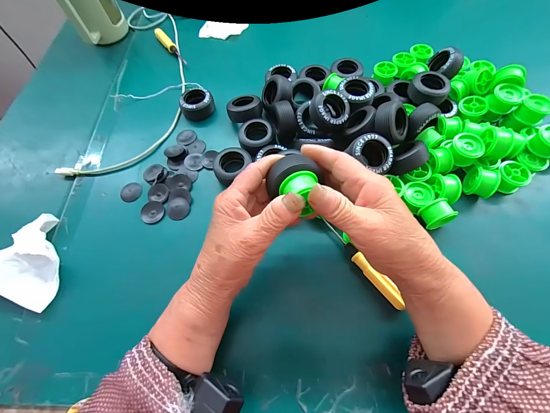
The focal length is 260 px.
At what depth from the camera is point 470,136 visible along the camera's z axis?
0.964 ft

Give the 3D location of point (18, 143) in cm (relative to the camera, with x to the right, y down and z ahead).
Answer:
(-37.8, -9.3, 38.4)

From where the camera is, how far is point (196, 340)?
20.4 cm

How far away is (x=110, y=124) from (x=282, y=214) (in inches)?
13.61

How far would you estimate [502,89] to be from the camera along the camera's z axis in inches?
12.98

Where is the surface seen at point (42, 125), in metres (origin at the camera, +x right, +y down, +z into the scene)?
(-0.350, -0.121, 0.391)

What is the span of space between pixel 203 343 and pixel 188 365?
18mm

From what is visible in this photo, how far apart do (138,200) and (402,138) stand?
1.094 ft

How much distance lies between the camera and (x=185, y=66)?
447mm

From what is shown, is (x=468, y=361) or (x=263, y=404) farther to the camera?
(x=263, y=404)

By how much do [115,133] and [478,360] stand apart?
474 mm

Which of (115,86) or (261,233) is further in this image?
(115,86)

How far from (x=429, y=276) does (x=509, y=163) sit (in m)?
0.23

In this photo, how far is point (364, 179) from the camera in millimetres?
199

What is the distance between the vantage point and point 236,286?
0.696ft

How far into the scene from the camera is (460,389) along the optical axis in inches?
6.61

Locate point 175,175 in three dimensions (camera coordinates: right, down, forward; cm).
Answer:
(-13.2, -4.0, 34.3)

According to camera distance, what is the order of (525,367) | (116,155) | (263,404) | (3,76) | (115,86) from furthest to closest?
(3,76), (115,86), (116,155), (263,404), (525,367)

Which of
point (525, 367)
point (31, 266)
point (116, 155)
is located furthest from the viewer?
point (116, 155)

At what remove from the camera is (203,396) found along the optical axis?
0.594 feet

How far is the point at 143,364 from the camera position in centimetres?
19.2

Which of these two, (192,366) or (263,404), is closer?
(192,366)

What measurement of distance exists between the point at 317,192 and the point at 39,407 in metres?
0.32
